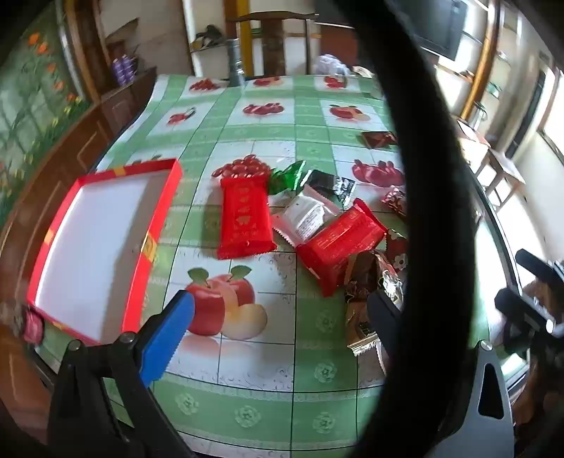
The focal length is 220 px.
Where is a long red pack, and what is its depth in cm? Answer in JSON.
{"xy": [245, 214], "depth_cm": 23.8}
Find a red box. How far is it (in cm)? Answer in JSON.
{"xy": [94, 242], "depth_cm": 22.7}
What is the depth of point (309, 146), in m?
0.329
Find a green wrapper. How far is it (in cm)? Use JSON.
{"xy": [287, 175], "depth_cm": 25.3}
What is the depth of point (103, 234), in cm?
23.5
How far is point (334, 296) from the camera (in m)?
0.202
